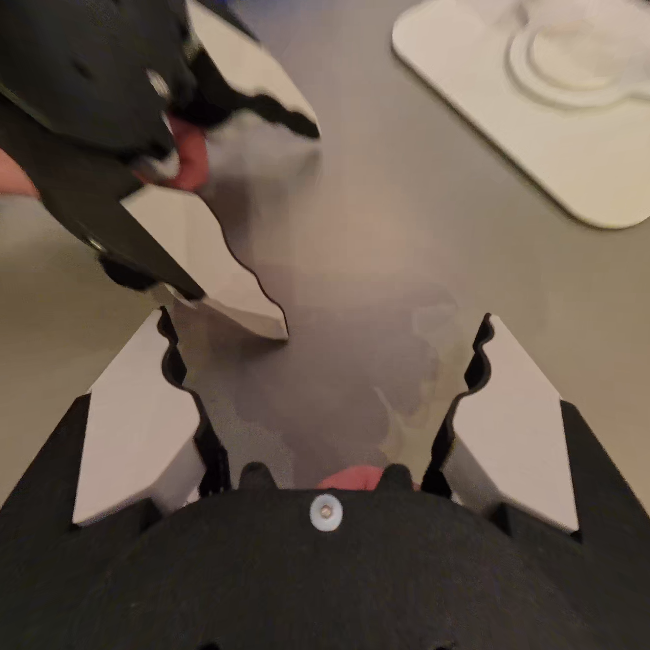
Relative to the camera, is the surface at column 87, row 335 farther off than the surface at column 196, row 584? yes
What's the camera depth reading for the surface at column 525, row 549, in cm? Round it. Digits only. 5
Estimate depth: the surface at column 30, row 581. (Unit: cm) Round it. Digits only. 4
